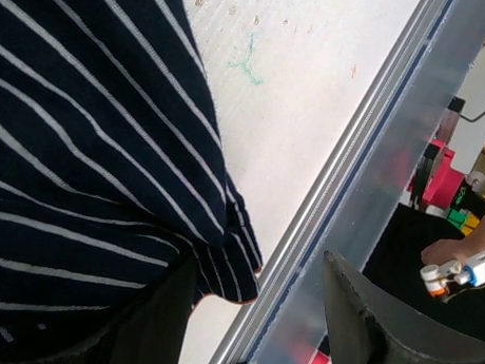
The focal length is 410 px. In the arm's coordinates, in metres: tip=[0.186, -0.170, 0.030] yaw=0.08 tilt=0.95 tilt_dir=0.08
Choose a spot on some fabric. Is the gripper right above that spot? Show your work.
Fabric: at (51, 113)
Going straight down, the gripper lands at: (189, 216)
Error right in the picture ≈ -0.036 m
Error up in the picture ≈ 0.079 m
Picture right, in the arm's axes = (cos(yaw), sin(yaw)) = (cos(0.08), sin(0.08)) = (0.997, 0.080)
Picture up, in the arm's axes = (-sin(yaw), cos(yaw)) = (-0.080, 0.997)
Move = error right × picture right + error up × picture up = -0.036 × (0.997, 0.080) + 0.079 × (-0.080, 0.997) = (-0.042, 0.076) m
Goal = tip + move = (0.186, -0.170) + (-0.042, 0.076) = (0.144, -0.094) m
Length of the move = √((-0.042)² + 0.076²) = 0.087 m
Lined up (within 0.02 m)? 0.087 ≥ 0.02, so no
